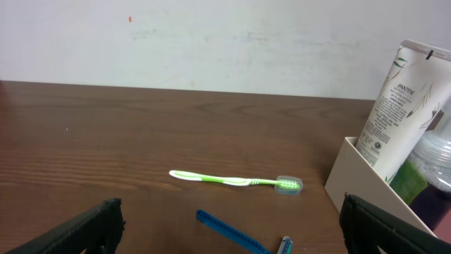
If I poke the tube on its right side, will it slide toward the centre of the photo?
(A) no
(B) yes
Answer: (B)
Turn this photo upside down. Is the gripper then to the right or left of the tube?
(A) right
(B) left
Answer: (A)
